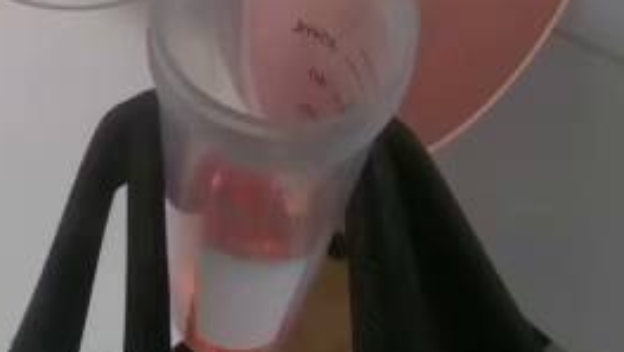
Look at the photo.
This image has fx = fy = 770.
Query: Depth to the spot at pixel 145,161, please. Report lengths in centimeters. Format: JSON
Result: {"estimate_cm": 11.0}
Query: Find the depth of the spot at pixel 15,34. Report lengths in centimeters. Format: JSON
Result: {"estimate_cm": 23.5}
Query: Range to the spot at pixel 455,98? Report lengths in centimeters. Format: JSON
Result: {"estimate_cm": 29.3}
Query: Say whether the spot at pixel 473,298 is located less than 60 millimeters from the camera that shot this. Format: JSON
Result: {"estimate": false}
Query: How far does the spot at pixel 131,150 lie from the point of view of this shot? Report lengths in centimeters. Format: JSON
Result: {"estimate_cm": 11.2}
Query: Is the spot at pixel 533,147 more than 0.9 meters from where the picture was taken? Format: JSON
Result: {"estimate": false}
